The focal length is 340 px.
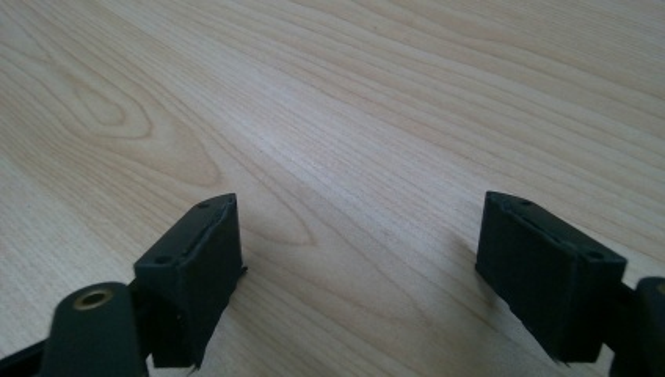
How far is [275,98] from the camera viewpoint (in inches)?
5.40

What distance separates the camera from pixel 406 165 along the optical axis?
125mm

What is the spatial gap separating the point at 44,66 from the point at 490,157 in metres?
0.19

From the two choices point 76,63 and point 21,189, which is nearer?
point 21,189

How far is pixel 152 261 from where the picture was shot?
0.199 ft

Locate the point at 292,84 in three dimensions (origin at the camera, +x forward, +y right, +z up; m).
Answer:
(0.142, -0.016, 0.043)

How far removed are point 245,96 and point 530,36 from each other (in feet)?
0.43

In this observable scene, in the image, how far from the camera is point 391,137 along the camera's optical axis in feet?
0.43

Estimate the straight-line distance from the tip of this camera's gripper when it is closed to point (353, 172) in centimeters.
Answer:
1.6

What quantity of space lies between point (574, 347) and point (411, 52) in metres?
0.13

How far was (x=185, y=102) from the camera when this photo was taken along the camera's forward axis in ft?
0.45

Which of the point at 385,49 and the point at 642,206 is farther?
the point at 385,49

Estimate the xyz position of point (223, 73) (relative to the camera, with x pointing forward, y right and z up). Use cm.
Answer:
(14.4, -4.6, 4.9)

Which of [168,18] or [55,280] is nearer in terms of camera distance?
[55,280]

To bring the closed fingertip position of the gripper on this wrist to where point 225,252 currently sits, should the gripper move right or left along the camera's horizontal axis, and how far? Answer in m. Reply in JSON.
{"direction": "left", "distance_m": 0.033}

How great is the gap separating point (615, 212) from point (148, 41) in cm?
20.0

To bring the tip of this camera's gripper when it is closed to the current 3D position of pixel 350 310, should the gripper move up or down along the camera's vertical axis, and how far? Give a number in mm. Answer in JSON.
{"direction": "down", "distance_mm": 29}

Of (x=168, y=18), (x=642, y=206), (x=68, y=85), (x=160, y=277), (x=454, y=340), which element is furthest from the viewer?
(x=168, y=18)

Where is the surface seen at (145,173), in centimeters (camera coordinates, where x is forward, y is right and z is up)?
(11.9, -6.6, 0.5)

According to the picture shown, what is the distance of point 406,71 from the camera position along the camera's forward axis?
5.81 inches

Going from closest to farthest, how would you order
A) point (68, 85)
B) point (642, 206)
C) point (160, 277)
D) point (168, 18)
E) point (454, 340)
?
point (160, 277) < point (454, 340) < point (642, 206) < point (68, 85) < point (168, 18)

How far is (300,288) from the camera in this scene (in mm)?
103

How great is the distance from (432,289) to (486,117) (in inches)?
2.96

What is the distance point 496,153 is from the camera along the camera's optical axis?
129 millimetres

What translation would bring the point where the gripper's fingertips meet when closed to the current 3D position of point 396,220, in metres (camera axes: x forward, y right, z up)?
(0.002, 0.013, -0.004)

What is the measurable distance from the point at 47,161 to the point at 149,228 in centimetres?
5.1

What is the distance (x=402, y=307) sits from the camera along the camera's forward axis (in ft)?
0.33
